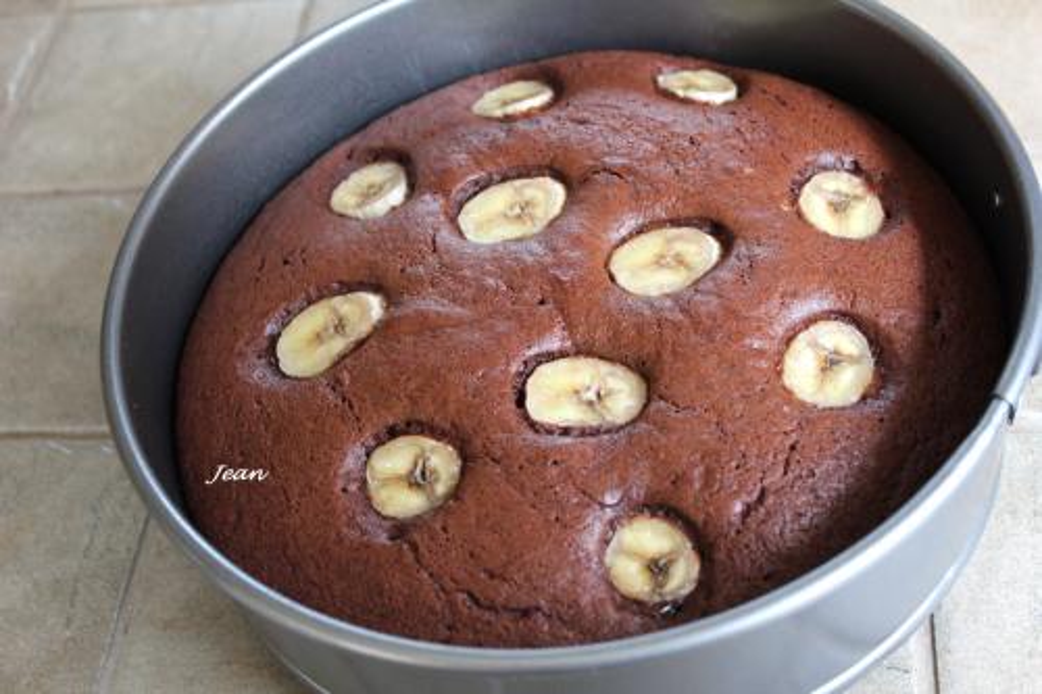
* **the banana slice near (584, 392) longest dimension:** 1.3 in.
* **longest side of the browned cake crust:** 8.9 in.
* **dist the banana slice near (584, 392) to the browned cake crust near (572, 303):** 1.1 in.
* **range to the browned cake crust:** 21.7 in.
